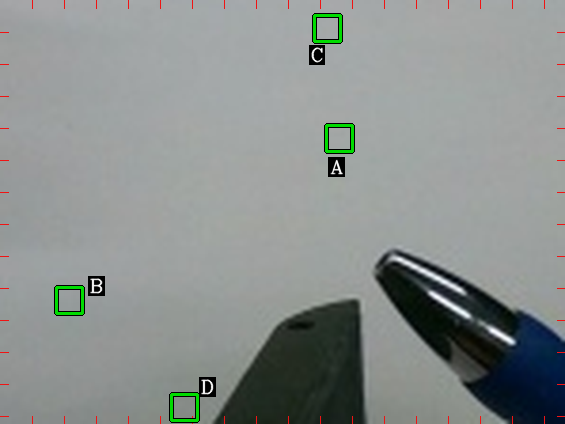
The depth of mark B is 191 millimeters.
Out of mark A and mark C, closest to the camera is mark A.
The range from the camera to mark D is 177 millimeters.
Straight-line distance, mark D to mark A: 112 millimeters.
